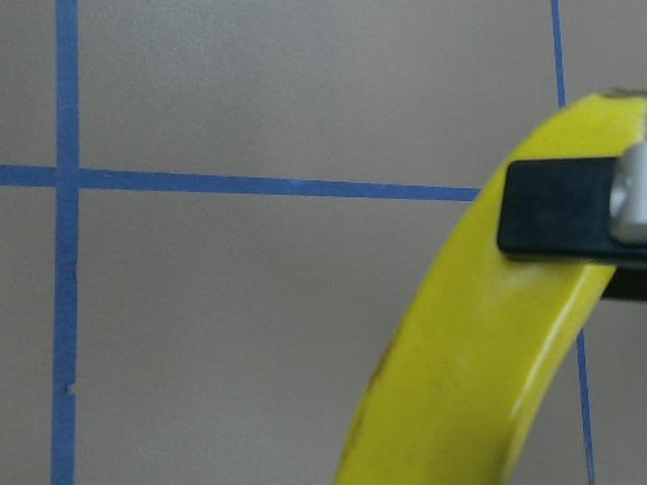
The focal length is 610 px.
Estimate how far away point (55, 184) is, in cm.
29.9
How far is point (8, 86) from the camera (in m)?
0.291
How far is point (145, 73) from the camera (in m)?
0.331
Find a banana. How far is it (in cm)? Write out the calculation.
Pixel: (490, 326)
Edges: (429, 271), (572, 343)
Span in pixels = sqrt((572 - 429)^2 + (343 - 271)^2) = 160 px
Actual span: about 3.5 cm
Depth = focal length * actual span / span in pixels = 610 * 3.5 / 160 = 13.3 cm
